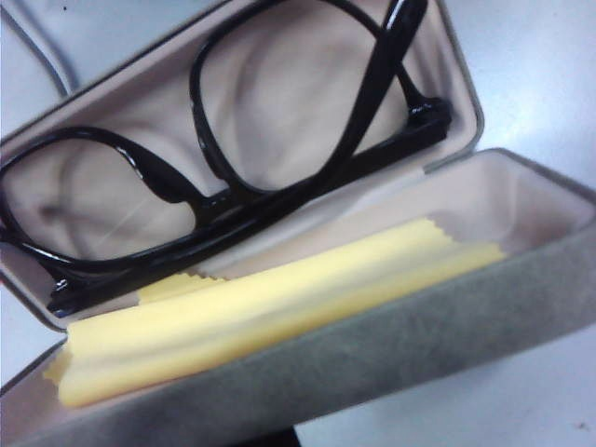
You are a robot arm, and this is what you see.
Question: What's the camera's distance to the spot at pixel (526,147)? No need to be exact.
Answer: Somewhere near 12cm.

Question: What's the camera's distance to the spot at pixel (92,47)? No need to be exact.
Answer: Somewhere near 18cm.

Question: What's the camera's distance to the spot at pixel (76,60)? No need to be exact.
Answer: Somewhere near 18cm.

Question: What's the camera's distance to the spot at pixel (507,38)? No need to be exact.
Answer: Somewhere near 13cm.

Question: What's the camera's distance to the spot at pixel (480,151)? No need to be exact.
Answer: Somewhere near 12cm.

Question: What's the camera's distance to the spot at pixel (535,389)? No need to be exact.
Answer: Somewhere near 12cm.

